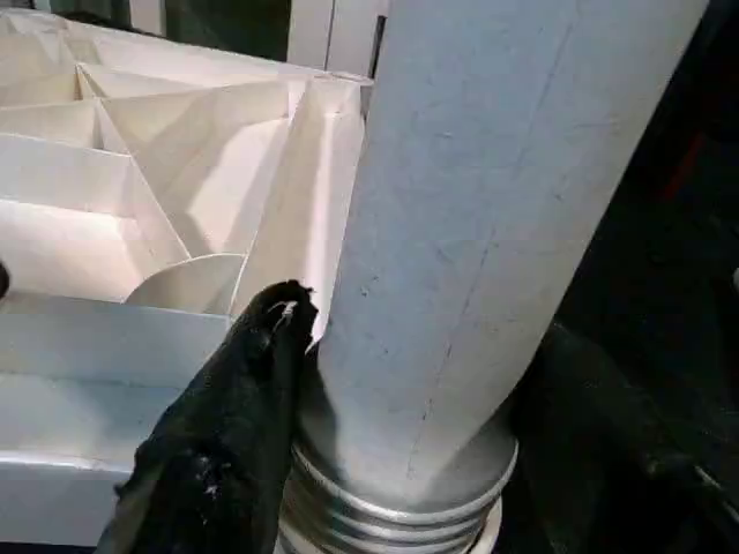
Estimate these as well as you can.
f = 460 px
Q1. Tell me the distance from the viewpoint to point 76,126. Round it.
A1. Approx. 11 inches.

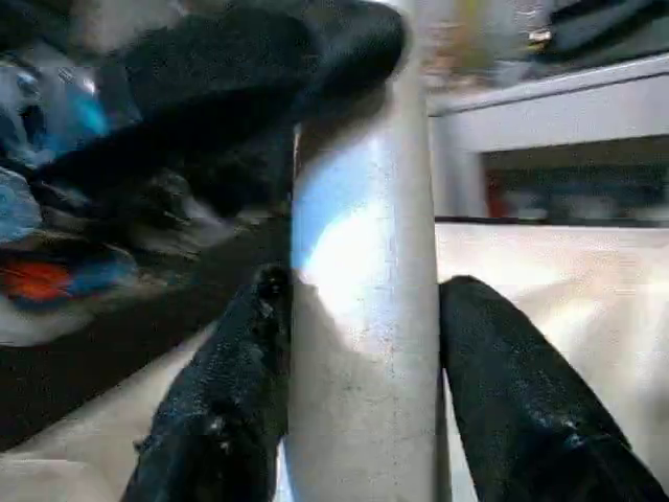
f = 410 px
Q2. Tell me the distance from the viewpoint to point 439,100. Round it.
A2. Approx. 25 inches.

